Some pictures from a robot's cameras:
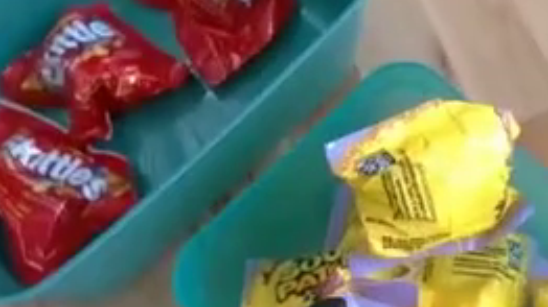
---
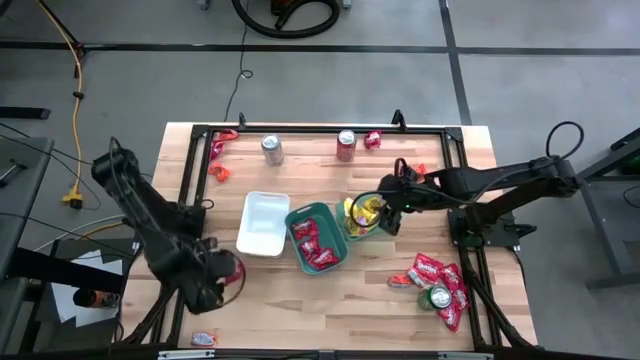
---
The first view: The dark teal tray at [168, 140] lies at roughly 337 mm from the camera.
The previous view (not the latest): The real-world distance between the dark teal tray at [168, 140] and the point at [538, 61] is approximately 182 mm.
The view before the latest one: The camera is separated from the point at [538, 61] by 322 mm.
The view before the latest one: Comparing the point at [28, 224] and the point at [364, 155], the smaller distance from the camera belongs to the point at [364, 155].
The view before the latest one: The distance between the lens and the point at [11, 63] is 354 mm.
